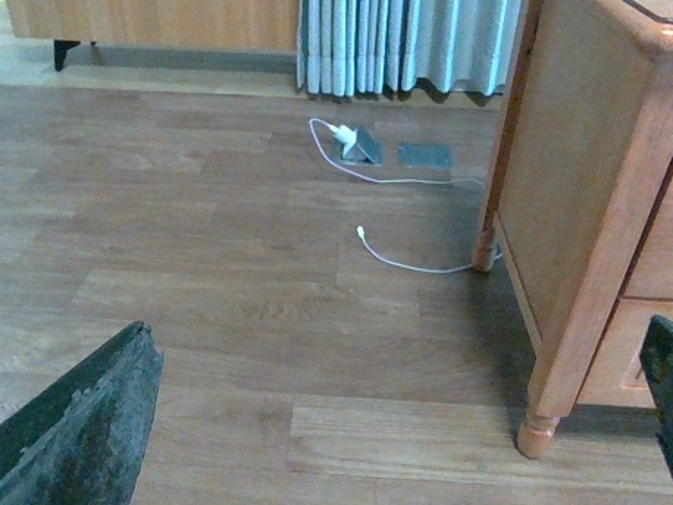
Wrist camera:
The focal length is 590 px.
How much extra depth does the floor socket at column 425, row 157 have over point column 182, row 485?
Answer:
0.693m.
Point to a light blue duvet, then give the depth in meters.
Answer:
Light blue duvet not found.
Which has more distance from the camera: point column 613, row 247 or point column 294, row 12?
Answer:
Point column 294, row 12.
